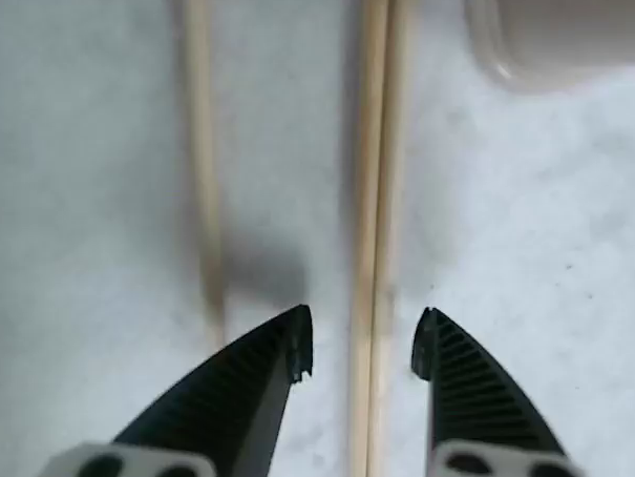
Question: Say the depth of point (361, 148). (Unit: millimetres)
Answer: 133 mm.

Question: Which would the camera see as farther away: point (524, 418) or point (535, 314)?
Answer: Point (535, 314).

Question: Kindly provide the distance between point (361, 148) and point (524, 418). (Unit: millimetres)
Answer: 79 mm.

Question: how far between point (24, 389) and point (353, 177)
(Unit: millimetres)
Answer: 113 mm.

Question: distance camera point (353, 177)
(Unit: millimetres)
Answer: 135 mm.

Question: camera to point (24, 389) distance pls
(Unit: millimetres)
Answer: 140 mm.

Question: Can you tell how far point (334, 367) is from the camera? (Unit: millimetres)
Answer: 150 mm.

Question: Estimate how far from the lens point (113, 320) is. (Unit: millimetres)
Answer: 138 mm.

